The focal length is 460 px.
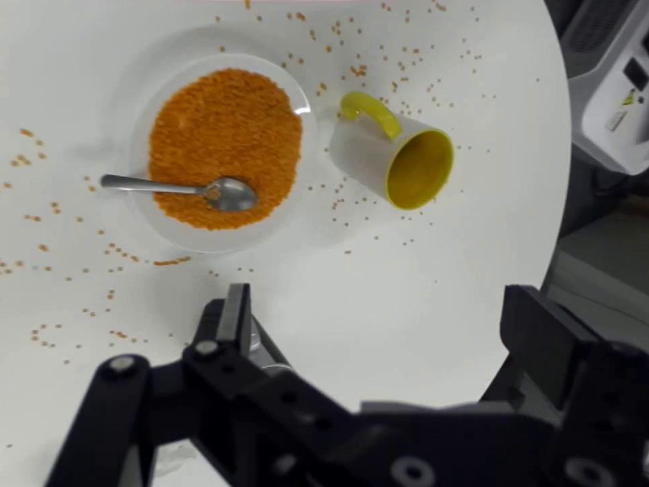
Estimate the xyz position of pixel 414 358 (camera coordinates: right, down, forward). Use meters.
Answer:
(0.149, 0.193, 0.790)

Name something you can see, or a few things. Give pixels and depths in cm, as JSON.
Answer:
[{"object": "metal spoon", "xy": [229, 194], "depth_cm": 43.6}]

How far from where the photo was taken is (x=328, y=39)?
1.432 ft

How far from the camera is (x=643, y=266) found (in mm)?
2167

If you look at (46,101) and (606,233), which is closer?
(46,101)

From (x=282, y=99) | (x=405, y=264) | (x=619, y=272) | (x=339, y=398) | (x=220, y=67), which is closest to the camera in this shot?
(x=220, y=67)

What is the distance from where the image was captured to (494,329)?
2.914 ft

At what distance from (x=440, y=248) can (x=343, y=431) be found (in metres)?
0.622

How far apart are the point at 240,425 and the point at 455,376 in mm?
867

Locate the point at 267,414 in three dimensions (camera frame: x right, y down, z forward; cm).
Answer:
(-1.1, 3.2, 8.7)

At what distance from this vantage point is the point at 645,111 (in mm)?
1679

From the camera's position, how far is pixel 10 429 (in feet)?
1.428

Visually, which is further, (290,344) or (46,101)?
(290,344)

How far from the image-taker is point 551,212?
799 millimetres

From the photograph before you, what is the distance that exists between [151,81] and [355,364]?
0.498 meters

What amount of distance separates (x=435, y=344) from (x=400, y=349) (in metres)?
0.082

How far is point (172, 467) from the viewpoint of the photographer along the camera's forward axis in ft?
1.771

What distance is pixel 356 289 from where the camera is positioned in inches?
24.52
